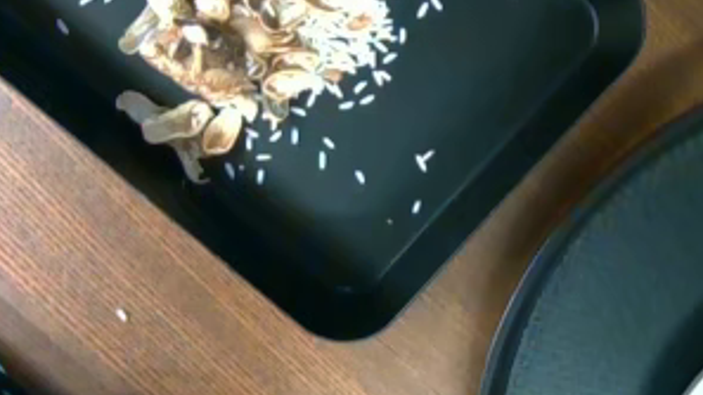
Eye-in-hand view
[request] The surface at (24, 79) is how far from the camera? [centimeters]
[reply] Approximately 33.2 centimeters.
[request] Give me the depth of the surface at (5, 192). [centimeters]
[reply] Approximately 35.7 centimeters.
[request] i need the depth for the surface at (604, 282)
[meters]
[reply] Roughly 0.335 meters.
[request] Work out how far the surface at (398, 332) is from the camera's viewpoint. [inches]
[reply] I'd estimate 13.8 inches.
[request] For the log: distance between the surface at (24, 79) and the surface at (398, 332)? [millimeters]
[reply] It comes to 184 millimeters.
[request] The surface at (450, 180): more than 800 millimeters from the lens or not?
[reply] No
